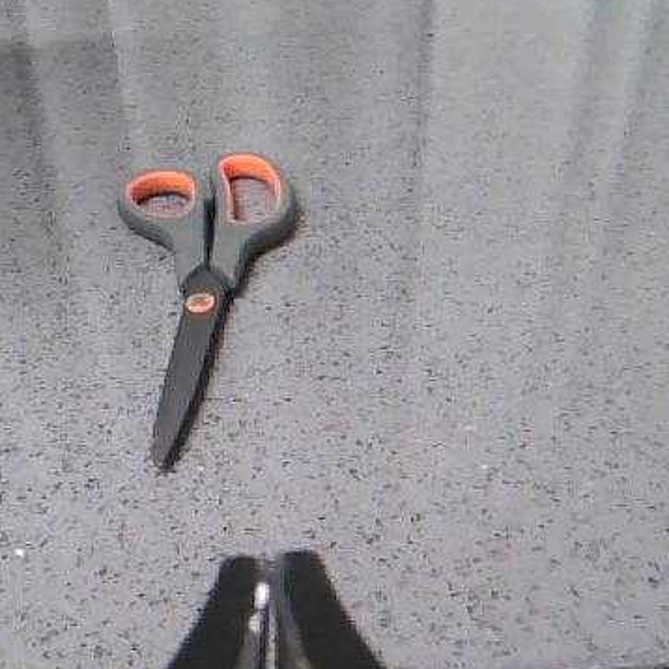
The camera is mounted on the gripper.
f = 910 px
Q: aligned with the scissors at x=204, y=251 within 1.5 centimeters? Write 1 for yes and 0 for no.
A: 0
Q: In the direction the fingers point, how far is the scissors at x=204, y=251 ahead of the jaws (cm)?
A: That'd be 26.6 centimeters.
